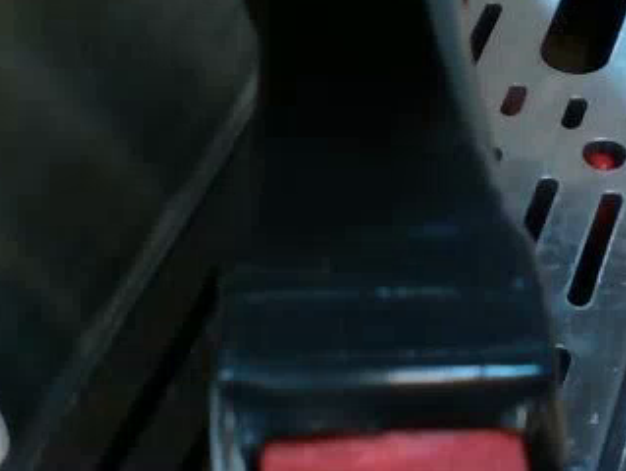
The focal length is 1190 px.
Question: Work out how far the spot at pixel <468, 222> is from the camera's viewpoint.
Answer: It's 0.101m away.

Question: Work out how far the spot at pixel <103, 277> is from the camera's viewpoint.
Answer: It's 0.264m away.

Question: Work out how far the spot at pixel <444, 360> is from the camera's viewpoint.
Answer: It's 0.090m away.

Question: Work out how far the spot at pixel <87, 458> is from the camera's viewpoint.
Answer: It's 0.242m away.

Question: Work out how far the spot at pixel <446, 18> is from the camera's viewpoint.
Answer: It's 0.122m away.

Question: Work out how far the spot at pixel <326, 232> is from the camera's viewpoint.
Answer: It's 0.100m away.

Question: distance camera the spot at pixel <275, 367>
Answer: Roughly 0.090m.

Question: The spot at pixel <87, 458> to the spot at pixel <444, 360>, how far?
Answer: 0.166m

